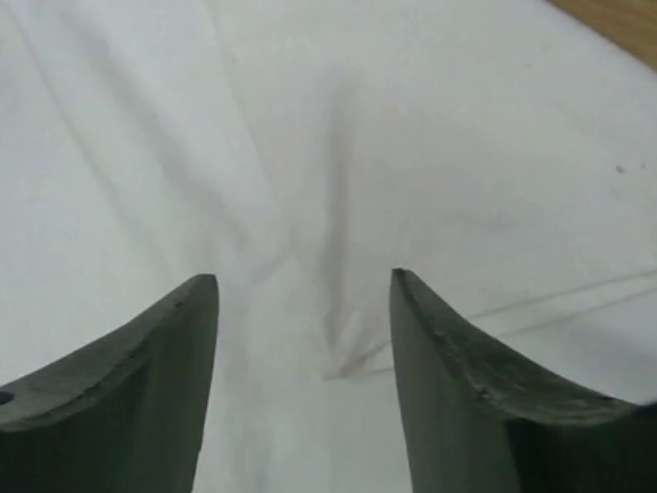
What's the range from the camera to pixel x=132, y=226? Approximately 11.1 inches.
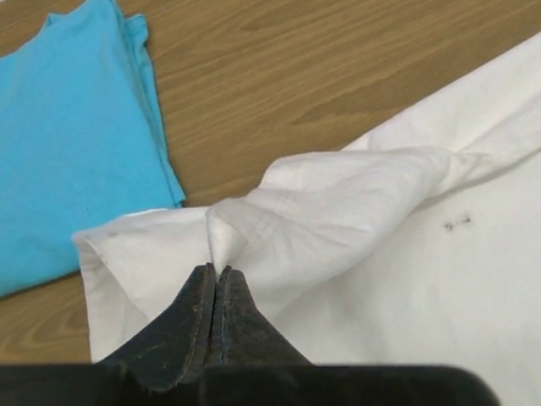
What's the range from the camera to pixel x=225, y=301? Approximately 4.3 inches.
